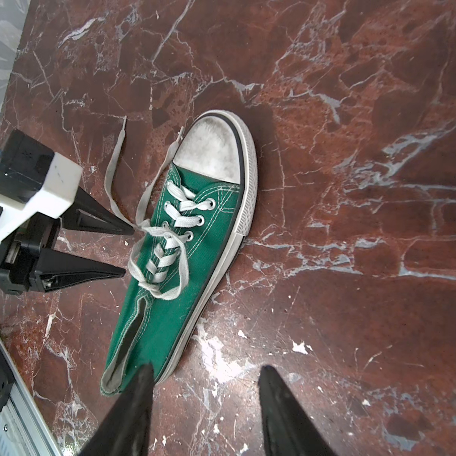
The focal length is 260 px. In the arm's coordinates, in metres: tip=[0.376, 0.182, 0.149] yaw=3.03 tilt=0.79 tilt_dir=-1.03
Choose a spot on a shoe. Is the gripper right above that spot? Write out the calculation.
Shoe: at (198, 227)
Where the gripper would land: (289, 315)
Gap right in the picture ≈ -0.068 m
Gap up in the picture ≈ 0.070 m
Picture right, in the arm's axes = (cos(yaw), sin(yaw)) = (cos(3.03), sin(3.03)) = (-0.994, 0.111)
Picture up, in the arm's axes = (-sin(yaw), cos(yaw)) = (-0.111, -0.994)
Move = gap right × picture right + gap up × picture up = -0.068 × (-0.994, 0.111) + 0.070 × (-0.111, -0.994) = (0.060, -0.077) m
Target = tip + move = (0.376, 0.182) + (0.060, -0.077) = (0.436, 0.105) m
Distance to move = √(0.060² + (-0.077)²) = 0.098 m
Lined up (within 0.02 m)? 0.098 ≥ 0.02, so no
